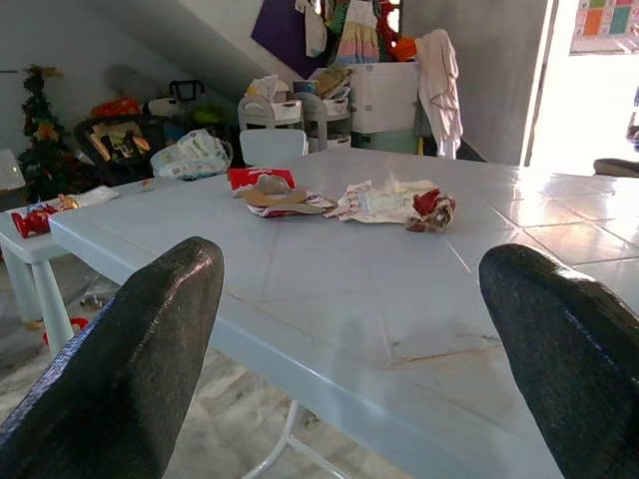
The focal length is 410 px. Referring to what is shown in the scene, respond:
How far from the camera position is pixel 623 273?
0.41 meters

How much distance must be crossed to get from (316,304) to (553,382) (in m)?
0.30

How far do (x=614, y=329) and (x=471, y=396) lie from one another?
0.22m

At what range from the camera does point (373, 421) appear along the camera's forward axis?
10.08 inches

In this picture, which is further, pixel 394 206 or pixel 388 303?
pixel 394 206

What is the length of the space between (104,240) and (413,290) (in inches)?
15.91

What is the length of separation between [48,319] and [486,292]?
144.7 centimetres

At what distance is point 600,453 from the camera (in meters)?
0.06

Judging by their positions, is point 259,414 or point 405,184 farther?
point 259,414

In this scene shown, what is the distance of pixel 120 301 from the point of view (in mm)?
69

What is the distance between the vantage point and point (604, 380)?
6.2 centimetres

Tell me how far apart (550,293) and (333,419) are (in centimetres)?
23.6

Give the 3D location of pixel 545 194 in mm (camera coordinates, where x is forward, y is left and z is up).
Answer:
(686, -390, 68)

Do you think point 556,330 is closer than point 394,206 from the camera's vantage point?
Yes

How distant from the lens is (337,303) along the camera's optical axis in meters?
0.37

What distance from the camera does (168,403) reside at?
0.07 m

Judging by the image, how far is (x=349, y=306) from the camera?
1.202ft

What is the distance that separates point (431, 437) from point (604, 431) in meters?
0.20

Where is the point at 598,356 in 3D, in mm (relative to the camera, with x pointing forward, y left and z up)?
(62, -44, -19)

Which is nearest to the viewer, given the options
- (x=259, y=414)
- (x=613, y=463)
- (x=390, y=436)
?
(x=613, y=463)

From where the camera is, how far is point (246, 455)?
1.02 m

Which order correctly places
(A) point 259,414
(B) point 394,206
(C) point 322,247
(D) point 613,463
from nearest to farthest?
(D) point 613,463 < (C) point 322,247 < (B) point 394,206 < (A) point 259,414

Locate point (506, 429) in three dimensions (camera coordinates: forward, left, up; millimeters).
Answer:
(237, -112, -115)
